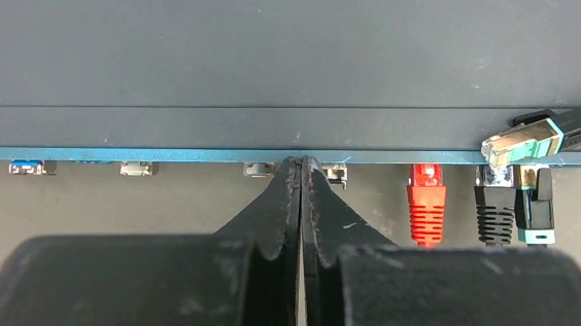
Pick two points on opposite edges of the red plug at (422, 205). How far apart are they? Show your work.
Real size ≈ 1.4 cm
Edges: (409, 205), (444, 205)
Size in the image = 444 - 409 = 35 px
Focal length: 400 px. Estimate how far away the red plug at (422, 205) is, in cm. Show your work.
Distance from the camera = focal length · real size / size in the image = 400 · 1.4 / 35 = 16.0 cm
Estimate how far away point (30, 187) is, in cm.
19.2
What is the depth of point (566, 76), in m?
0.15
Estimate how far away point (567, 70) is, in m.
0.15
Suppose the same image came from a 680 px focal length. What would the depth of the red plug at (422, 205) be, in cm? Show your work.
Distance from the camera = focal length · real size / size in the image = 680 · 1.4 / 35 = 27.2 cm
